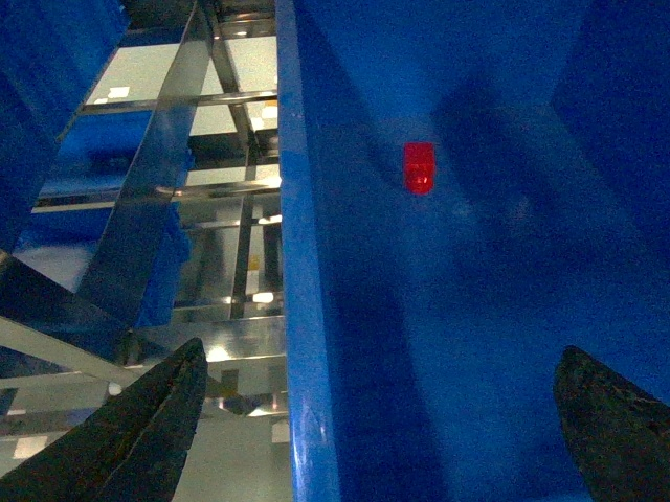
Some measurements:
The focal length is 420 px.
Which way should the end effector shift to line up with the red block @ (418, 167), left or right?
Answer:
right
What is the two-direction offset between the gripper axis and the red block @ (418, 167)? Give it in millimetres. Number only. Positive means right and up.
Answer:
[68, -71]
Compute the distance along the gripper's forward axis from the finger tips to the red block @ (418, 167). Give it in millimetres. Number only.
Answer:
367
